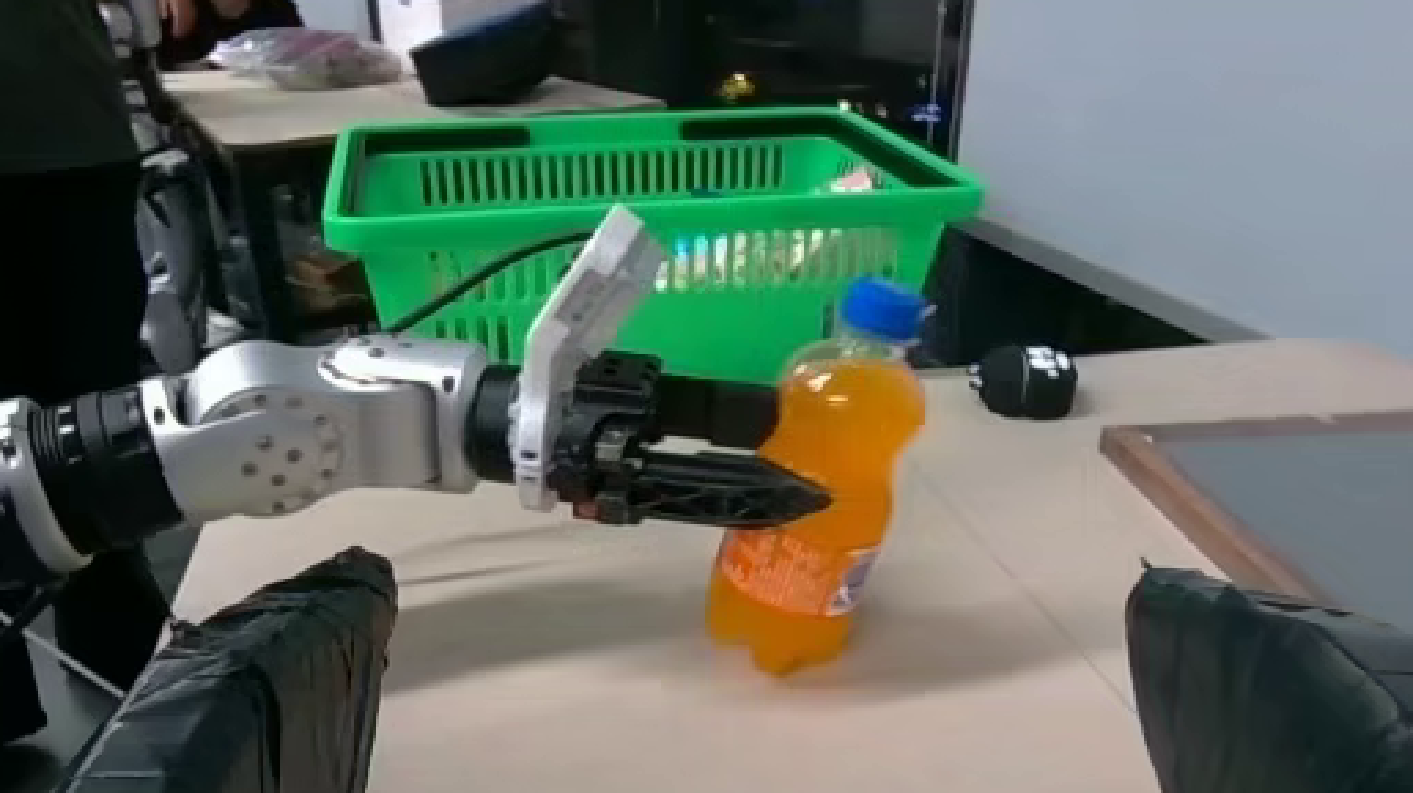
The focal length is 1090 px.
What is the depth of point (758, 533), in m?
0.40
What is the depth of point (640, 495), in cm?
38.6
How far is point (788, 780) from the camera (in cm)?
37.6
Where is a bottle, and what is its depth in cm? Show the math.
Position in the image: (786, 583)
Edge pixels: (759, 665), (892, 287)
Size in pixels = sqrt((892 - 759)^2 + (665 - 287)^2) = 401 px
Real size: about 14.9 cm
Distance from the camera = focal length * real size / size in pixels = 1090 * 14.9 / 401 = 40.5 cm
